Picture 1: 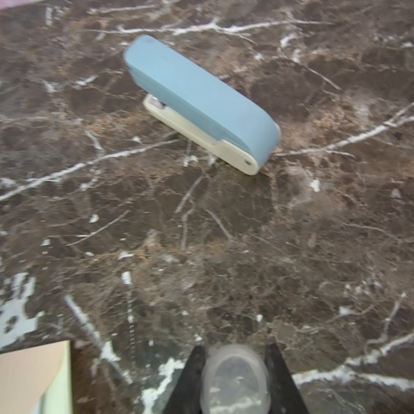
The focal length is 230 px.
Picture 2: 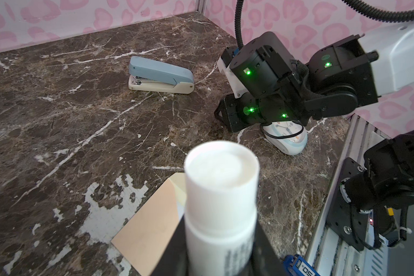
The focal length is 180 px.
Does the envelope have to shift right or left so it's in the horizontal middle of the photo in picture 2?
right
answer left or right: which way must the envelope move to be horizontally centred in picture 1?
right
